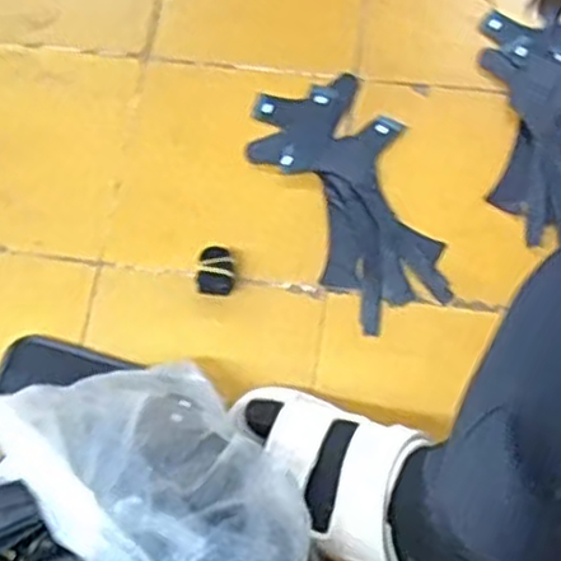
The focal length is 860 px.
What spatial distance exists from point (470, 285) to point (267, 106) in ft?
0.794

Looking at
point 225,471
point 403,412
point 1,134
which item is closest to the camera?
point 225,471

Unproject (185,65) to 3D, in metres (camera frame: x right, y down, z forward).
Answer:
(-0.088, -0.199, 0.792)

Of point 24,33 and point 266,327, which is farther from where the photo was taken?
point 24,33

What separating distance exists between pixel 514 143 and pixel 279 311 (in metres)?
0.254

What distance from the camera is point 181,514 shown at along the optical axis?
538 mm

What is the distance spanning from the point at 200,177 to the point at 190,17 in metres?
0.157

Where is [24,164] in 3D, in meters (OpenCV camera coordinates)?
(-0.227, -0.105, 0.784)

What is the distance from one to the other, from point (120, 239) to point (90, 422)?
0.218m

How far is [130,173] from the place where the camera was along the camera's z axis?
775 mm

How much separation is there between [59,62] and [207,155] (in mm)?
171

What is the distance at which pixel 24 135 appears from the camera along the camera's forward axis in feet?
2.588

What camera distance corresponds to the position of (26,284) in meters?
0.768

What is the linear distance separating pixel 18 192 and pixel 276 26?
0.909ft

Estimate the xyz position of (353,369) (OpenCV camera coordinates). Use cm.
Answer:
(6.0, 7.2, 71.8)

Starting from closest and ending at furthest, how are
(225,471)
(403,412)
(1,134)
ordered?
(225,471) → (403,412) → (1,134)

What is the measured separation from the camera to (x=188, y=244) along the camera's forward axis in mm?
762

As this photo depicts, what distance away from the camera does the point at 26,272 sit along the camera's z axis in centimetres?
77.0

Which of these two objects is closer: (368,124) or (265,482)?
(265,482)

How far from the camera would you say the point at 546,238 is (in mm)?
724

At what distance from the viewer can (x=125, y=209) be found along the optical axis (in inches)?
30.34

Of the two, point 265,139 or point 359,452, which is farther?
point 265,139

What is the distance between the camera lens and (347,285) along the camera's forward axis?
0.733 meters
